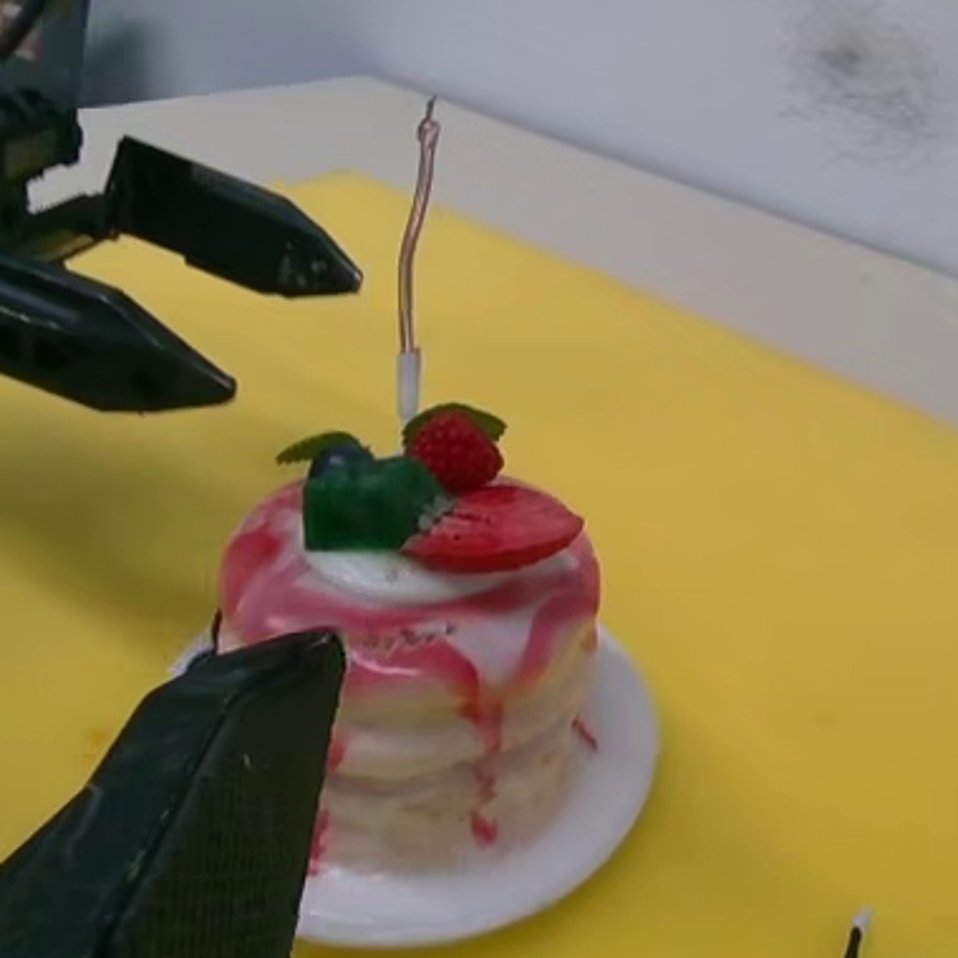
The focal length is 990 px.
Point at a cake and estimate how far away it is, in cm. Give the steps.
Pixel: (452, 578)
Endpoints: (369, 453), (471, 859)
Span in pixels = sqrt((471 - 369)^2 + (859 - 453)^2) = 419 px
True span: about 8.6 cm
Depth = focal length * true span / span in pixels = 990 * 8.6 / 419 = 20.3 cm
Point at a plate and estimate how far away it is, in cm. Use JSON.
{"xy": [351, 906], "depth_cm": 20.1}
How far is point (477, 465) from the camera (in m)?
0.199
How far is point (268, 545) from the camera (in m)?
0.197
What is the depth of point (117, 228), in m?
0.271
